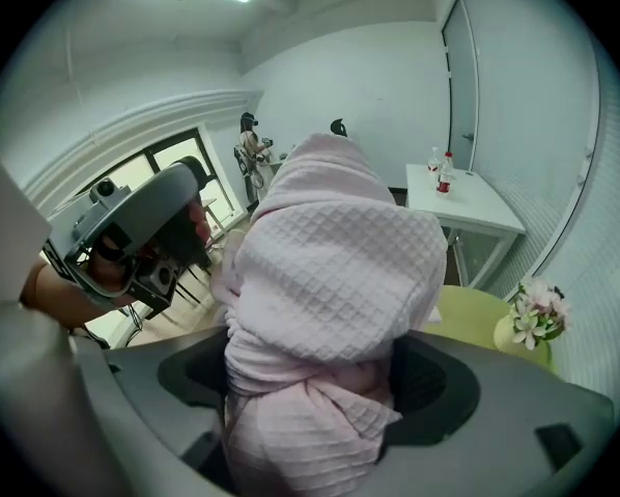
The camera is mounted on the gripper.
Compared with the spot at (225, 154), is the spot at (197, 296) closer to the camera?
[1] Yes
[2] No

[1]

Okay, how far behind the spot at (296, 116) does the spot at (248, 219) sit?
[1] 0.18 m
[2] 0.73 m
[3] 0.46 m
[4] 0.29 m

[2]

How much is the distance from the spot at (188, 280) to the spot at (223, 136)?
[1] 1.36 m
[2] 0.77 m
[3] 2.39 m
[4] 4.21 m

[3]

How far does the camera sit from the spot at (223, 136)?
[1] 4.10 m
[2] 1.12 m
[3] 2.15 m

[3]

